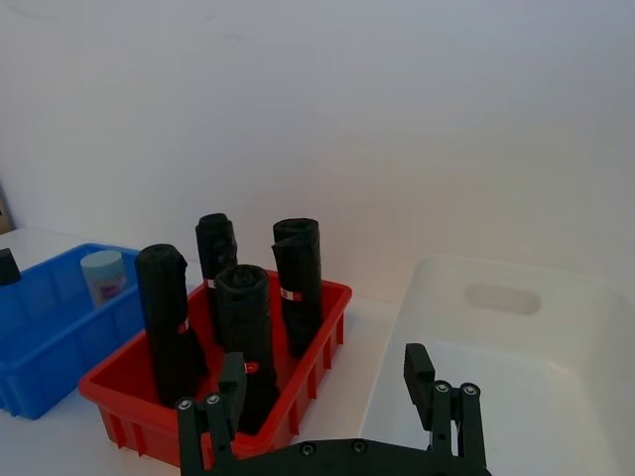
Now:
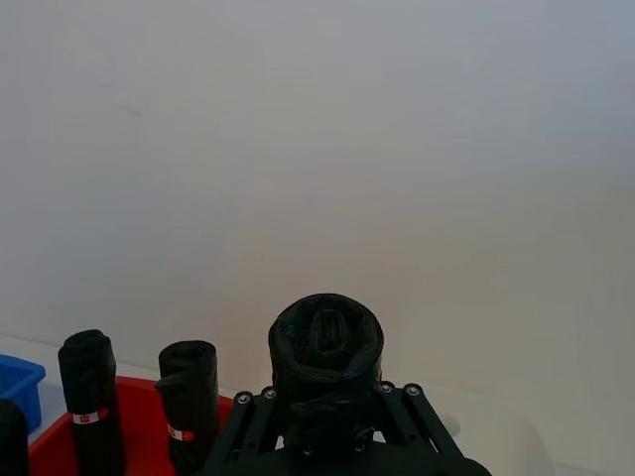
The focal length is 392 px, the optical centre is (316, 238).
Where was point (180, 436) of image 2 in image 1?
[291, 297]
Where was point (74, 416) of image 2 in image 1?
[209, 282]
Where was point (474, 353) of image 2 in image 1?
[559, 241]
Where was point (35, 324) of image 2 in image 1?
[161, 241]
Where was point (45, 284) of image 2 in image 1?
[168, 204]
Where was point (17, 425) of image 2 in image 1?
[179, 261]
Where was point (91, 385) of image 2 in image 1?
[221, 254]
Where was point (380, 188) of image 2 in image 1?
[462, 82]
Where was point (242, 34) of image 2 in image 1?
out of view
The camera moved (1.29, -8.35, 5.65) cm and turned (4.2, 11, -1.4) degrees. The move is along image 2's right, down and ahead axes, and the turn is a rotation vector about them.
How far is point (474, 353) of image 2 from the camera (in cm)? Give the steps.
In image 1: (559, 241)
Lens distortion: small
With the camera's turn undone = (559, 241) rotated by (-4.2, -11, 1.4) degrees = (465, 273)
Parallax in y = 273 - 353 = -80 px
Pixels from centre = 273 - 238 = 35 px
Depth = (focal length · move down - pixels from centre · move ahead) / parallax = (392 · (-8.35) - 35 · 5.65) / (-80) = (-3273.2 - 197.75) / (-80) = -3470.95 / (-80) = 43.4 cm
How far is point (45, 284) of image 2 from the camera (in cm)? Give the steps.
In image 1: (168, 204)
Lens distortion: small
With the camera's turn undone = (168, 204) rotated by (-4.2, -11, 1.4) degrees = (76, 226)
Parallax in y = 226 - 284 = -58 px
Pixels from centre = 226 - 238 = -12 px
Depth = (focal length · move down - pixels from centre · move ahead) / parallax = (392 · (-8.35) - (-12) · 5.65) / (-58) = (-3273.2 - (-67.8)) / (-58) = -3205.4 / (-58) = 55.3 cm
